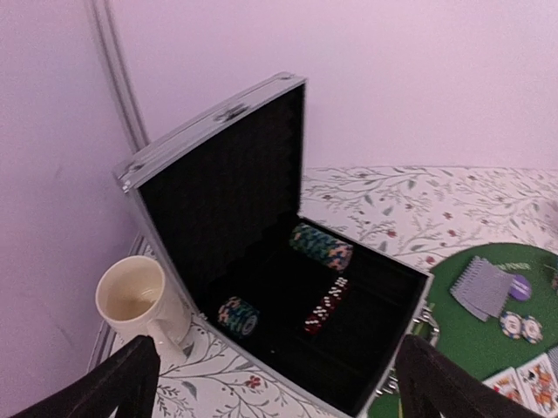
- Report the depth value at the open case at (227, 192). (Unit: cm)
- I'd say 28.3cm.
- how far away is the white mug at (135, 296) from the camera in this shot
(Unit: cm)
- It's roughly 35.2cm from the lens.
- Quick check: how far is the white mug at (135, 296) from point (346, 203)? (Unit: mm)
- Roughly 355mm.
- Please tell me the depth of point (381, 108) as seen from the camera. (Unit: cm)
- The depth is 47.5cm.
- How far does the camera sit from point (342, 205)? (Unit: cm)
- Somewhere near 48.6cm.
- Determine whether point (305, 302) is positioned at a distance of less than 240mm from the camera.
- No.
